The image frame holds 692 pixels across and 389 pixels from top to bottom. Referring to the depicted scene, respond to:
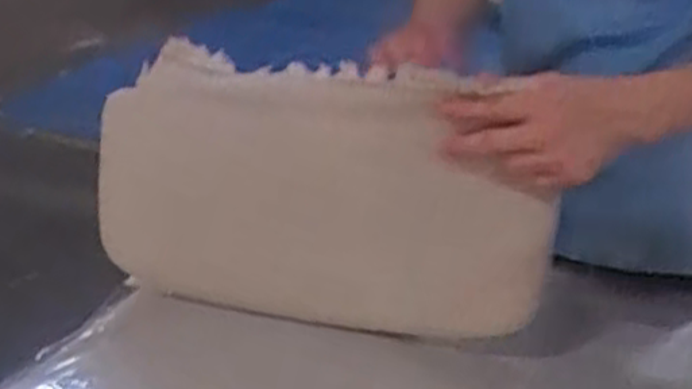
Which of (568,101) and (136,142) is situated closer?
(568,101)

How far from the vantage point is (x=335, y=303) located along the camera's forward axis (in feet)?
3.062

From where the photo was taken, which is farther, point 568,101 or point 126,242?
point 126,242

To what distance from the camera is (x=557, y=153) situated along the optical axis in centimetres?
75.4

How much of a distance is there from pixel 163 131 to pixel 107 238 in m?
0.142

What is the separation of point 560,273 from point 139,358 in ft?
1.469

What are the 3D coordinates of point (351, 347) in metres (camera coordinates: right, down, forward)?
(0.005, 0.152, 0.925)

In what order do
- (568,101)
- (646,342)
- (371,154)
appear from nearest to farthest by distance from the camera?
(568,101) < (371,154) < (646,342)

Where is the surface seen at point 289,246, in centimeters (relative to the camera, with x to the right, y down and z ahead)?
(-5.7, 5.2, 93.5)

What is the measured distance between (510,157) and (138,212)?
0.418 m

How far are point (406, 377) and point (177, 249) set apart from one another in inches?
10.93

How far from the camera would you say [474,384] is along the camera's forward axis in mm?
863

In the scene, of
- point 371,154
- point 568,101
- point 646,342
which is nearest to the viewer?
point 568,101

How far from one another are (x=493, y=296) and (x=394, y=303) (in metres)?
0.102

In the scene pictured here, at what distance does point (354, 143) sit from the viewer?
83.4cm

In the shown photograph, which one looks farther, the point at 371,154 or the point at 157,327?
the point at 157,327

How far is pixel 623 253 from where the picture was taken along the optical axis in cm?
102.2

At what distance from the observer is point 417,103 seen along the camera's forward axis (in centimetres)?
77.7

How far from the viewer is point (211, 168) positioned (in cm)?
92.8

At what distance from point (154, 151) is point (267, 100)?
6.56 inches

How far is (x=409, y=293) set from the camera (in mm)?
900

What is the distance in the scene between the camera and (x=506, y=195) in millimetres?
800

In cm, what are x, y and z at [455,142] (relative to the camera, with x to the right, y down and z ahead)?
(9.2, -4.4, 78.5)
